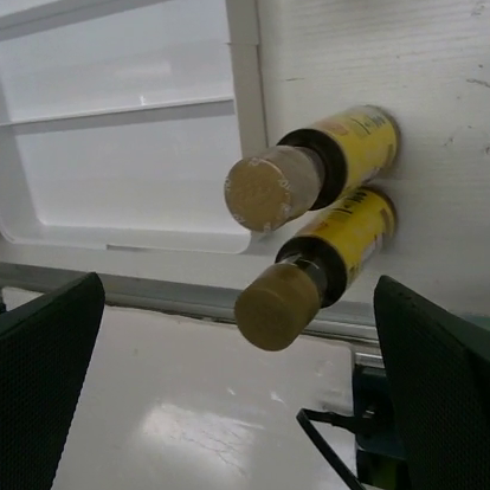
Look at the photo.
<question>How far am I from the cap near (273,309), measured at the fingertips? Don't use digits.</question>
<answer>Three centimetres.</answer>
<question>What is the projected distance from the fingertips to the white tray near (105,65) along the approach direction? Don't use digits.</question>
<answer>Twenty-five centimetres.</answer>
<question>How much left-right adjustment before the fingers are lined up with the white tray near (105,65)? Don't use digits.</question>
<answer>Left: eleven centimetres.</answer>
